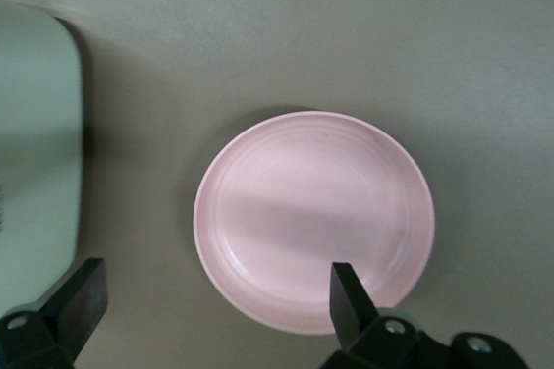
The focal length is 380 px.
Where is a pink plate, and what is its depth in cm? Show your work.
Pixel: (312, 219)
Edges: (205, 268), (421, 172)
Apparent span = √((421 - 205)² + (268 - 172)²) = 236 px
Real span ≈ 20.1 cm
Distance = focal length · real span / apparent span = 380 · 20.1 / 236 = 32.4 cm
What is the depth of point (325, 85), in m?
0.32
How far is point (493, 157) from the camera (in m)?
0.32
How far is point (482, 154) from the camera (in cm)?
31.7
